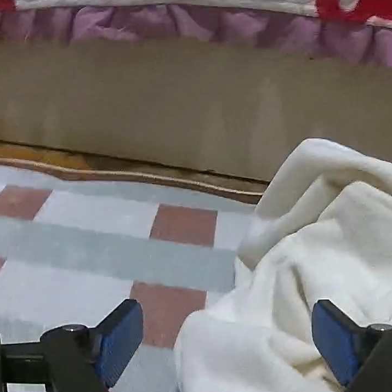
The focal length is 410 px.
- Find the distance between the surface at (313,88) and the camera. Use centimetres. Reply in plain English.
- Looking through the camera, the surface at (313,88) is about 47.6 centimetres away.
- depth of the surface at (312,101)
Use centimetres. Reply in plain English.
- The depth of the surface at (312,101) is 48.5 centimetres.
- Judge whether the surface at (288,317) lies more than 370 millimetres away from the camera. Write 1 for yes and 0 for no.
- 0
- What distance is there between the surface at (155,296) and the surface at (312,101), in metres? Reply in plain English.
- The surface at (312,101) lies at a distance from the surface at (155,296) of about 0.301 metres.
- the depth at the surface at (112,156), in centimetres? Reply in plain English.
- The surface at (112,156) sits 58.3 centimetres from the camera.
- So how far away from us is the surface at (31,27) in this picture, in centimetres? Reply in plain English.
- The surface at (31,27) has a depth from the camera of 47.6 centimetres.
